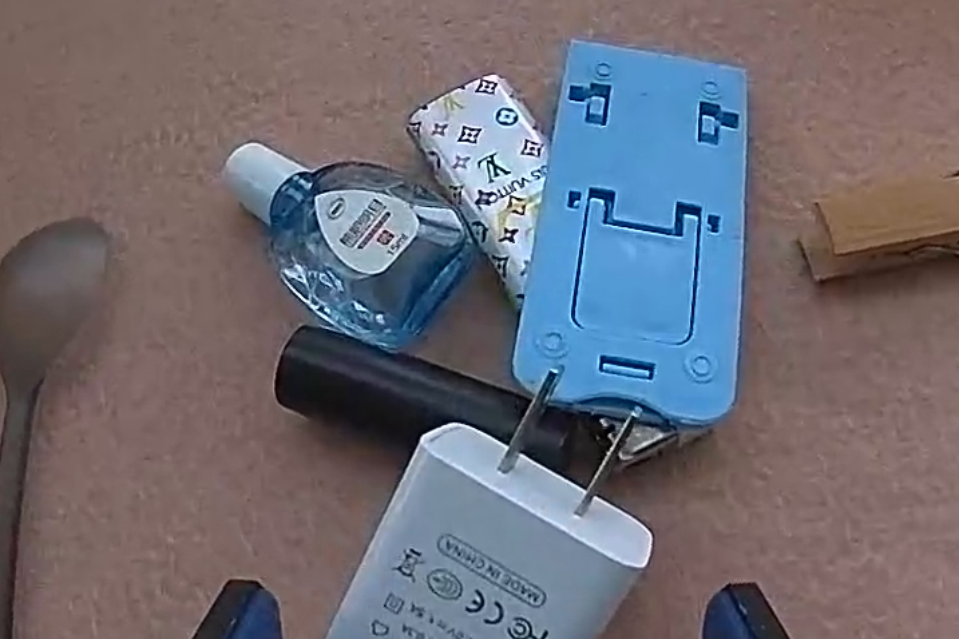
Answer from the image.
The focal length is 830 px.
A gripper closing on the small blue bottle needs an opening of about 29 mm.
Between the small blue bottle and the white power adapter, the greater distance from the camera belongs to the small blue bottle.
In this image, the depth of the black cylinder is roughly 140 mm.
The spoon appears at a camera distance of 171 mm.
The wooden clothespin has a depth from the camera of 136 mm.
